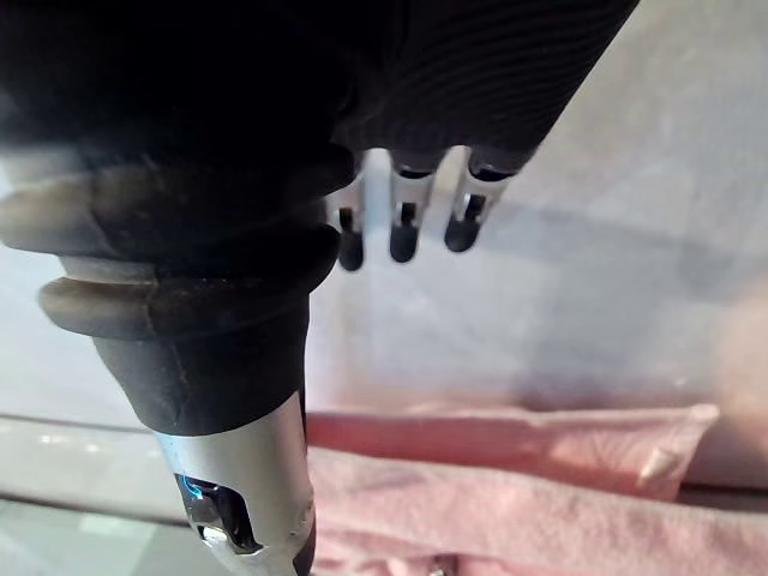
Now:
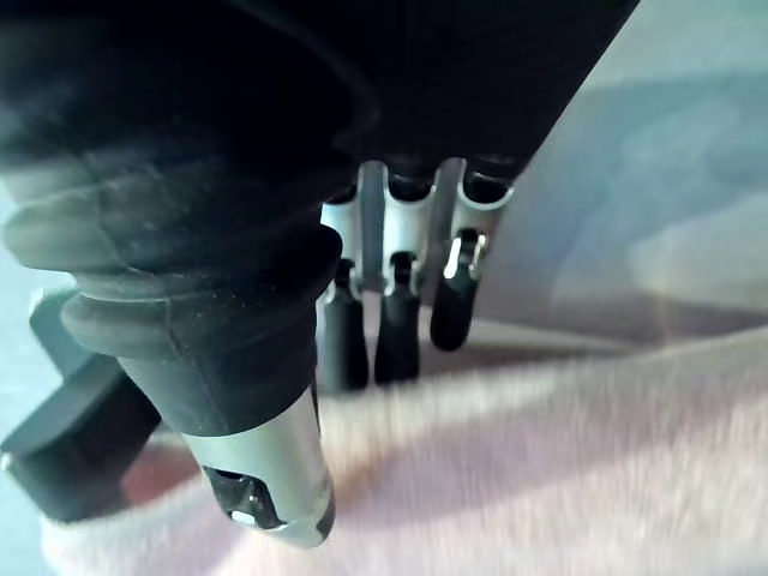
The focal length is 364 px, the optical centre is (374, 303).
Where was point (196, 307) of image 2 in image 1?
on the gripper
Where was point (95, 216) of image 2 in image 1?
on the gripper
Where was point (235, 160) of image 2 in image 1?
on the gripper
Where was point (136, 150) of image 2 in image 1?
on the gripper
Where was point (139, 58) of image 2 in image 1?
on the gripper
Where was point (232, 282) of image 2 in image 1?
on the gripper
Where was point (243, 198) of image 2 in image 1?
on the gripper
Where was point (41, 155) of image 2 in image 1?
on the gripper
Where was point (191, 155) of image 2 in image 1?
on the gripper
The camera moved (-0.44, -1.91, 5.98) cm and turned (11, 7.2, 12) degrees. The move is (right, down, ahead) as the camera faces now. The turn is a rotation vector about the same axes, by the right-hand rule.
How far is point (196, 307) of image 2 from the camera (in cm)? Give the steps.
Same point in image 1: it moves with the camera, so can't triangulate
Estimated depth ~ 5.7 cm
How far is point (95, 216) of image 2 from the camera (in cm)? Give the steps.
Same point in image 1: it moves with the camera, so can't triangulate
Estimated depth ~ 5.5 cm
